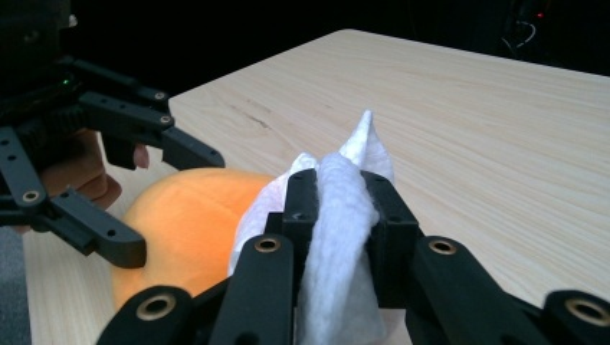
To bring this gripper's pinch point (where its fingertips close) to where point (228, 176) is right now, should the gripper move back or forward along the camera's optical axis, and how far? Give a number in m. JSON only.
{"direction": "forward", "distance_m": 0.034}

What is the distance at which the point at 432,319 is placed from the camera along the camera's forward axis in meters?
0.060

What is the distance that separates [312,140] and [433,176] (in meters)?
0.133

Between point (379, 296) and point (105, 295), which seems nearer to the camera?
point (379, 296)

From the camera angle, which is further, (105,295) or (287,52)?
(287,52)

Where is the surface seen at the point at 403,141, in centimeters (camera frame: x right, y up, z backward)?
(10.3, 3.2, -32.6)

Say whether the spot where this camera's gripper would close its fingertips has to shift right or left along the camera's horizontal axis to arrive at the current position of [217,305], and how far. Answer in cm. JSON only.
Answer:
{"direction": "left", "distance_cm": 2.7}

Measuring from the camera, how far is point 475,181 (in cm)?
26.8

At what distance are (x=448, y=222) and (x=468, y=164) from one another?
0.076 m

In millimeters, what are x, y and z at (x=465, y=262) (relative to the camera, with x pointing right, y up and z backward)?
(32, -18, -63)

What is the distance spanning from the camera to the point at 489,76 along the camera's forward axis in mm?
409

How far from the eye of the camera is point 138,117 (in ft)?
0.548

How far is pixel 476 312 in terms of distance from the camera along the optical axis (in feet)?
0.163

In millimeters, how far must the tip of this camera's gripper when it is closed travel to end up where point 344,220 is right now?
37

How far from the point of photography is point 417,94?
0.398 metres

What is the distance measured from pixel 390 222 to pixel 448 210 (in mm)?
200

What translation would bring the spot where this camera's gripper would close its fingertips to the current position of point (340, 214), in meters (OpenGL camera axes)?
(0.000, -0.004, 0.035)

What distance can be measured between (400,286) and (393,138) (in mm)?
273

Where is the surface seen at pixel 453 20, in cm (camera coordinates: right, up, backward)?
(67.7, 68.8, -140.9)

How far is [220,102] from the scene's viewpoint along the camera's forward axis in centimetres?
45.4

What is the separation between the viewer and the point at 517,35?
1.477 meters

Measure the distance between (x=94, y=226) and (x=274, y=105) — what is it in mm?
326

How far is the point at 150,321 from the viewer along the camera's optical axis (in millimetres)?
52

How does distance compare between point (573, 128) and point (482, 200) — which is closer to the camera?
point (482, 200)

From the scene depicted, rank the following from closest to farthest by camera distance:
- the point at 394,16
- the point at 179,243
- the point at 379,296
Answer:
1. the point at 379,296
2. the point at 179,243
3. the point at 394,16

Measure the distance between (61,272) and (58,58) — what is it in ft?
0.571

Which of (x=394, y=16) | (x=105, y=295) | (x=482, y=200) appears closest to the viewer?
(x=105, y=295)
